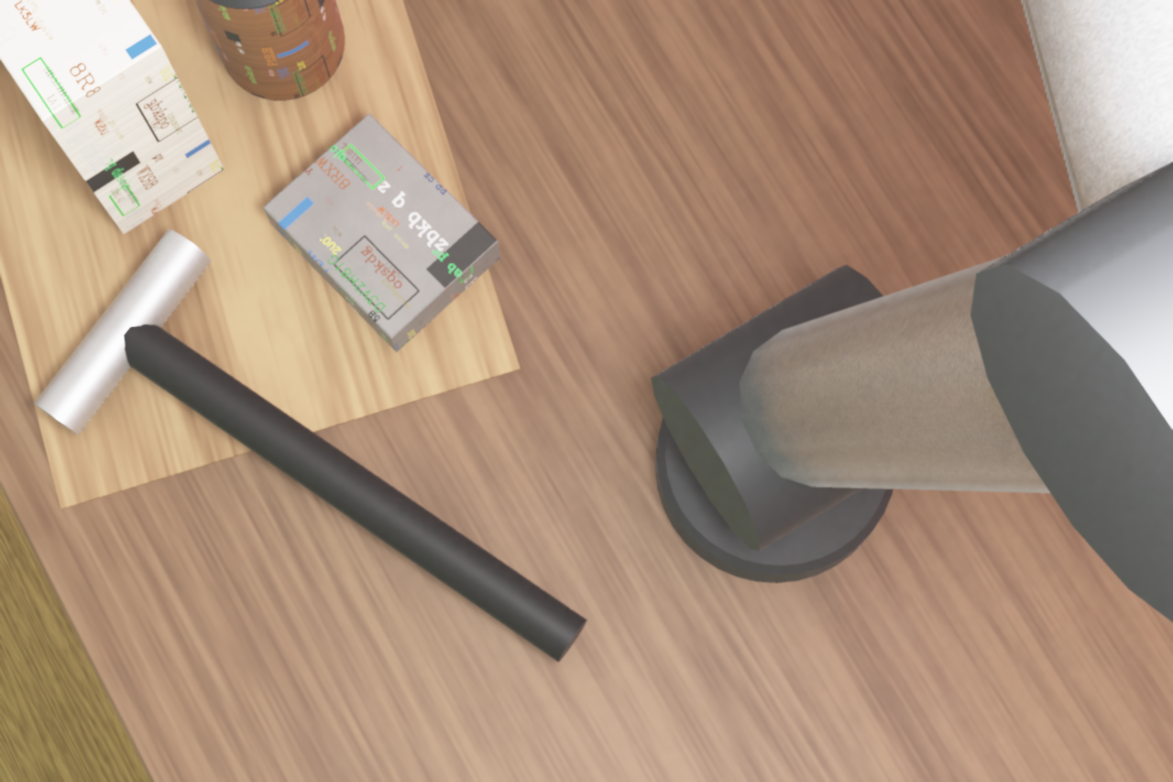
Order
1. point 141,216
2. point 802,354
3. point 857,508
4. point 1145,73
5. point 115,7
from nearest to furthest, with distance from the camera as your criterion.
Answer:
point 1145,73
point 802,354
point 115,7
point 857,508
point 141,216

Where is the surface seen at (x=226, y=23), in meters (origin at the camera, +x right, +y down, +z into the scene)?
(-0.172, -0.176, 0.960)

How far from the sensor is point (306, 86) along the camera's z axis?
1.04m

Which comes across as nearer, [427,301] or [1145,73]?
[1145,73]

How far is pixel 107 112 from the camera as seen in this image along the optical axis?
911mm

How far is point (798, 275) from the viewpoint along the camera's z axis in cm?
103.2

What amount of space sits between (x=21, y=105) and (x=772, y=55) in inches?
15.57

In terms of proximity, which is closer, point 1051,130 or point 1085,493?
point 1085,493

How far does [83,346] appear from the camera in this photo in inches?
39.25

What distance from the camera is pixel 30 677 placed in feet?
5.99

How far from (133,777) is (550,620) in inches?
37.64

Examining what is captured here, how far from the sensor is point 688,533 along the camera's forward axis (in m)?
0.97

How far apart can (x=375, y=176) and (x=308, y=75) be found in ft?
0.22

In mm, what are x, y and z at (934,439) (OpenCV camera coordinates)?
(100, 14, 577)

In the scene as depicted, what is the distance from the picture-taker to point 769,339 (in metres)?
0.85

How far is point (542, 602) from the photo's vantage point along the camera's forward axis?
3.172 ft

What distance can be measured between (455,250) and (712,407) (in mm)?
219
